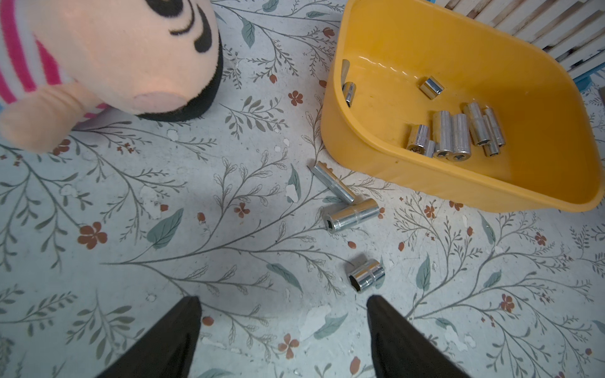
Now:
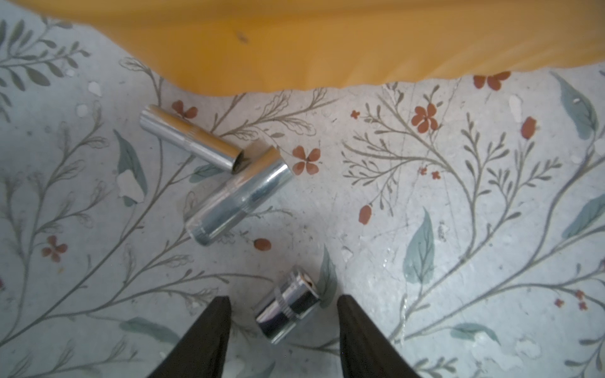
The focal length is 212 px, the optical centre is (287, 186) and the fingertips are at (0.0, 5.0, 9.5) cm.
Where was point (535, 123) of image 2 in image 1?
[472, 230]
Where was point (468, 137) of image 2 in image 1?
[446, 226]
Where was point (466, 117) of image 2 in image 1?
[446, 217]
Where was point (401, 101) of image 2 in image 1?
[420, 200]
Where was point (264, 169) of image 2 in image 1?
[367, 207]
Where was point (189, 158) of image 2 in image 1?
[324, 190]
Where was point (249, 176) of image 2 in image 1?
[359, 208]
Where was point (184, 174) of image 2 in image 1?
[320, 197]
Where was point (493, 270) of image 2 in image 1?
[455, 293]
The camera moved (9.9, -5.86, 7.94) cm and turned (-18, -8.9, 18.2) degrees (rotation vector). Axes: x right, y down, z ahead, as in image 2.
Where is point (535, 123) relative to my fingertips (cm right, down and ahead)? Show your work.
Match in image 1: (472, 230)
Lens distortion: small, but non-square pixels can throw off triangulation
Estimated depth ≈ 9.4 cm
Right of the camera = (x - centre x) · depth / focal length = (535 - 287) · 9.4 / 212 = 11.0 cm
Down from the camera = (y - centre y) · depth / focal length = (123 - 186) · 9.4 / 212 = -2.8 cm
Offset = (right, down, depth) - fingertips = (11.0, -2.8, 9.4) - (0.0, 5.0, 9.5) = (11.0, -7.8, -0.1) cm
Between the fingers? no
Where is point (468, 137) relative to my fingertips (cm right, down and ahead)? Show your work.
Match in image 1: (446, 226)
Lens distortion: small, but non-square pixels can throw off triangulation
Estimated depth ≈ 9.5 cm
Right of the camera = (x - centre x) · depth / focal length = (468 - 287) · 9.5 / 212 = 8.1 cm
Down from the camera = (y - centre y) · depth / focal length = (137 - 186) · 9.5 / 212 = -2.2 cm
Offset = (right, down, depth) - fingertips = (8.1, -2.2, 9.5) - (0.0, 5.0, 9.5) = (8.1, -7.2, 0.0) cm
Between the fingers? no
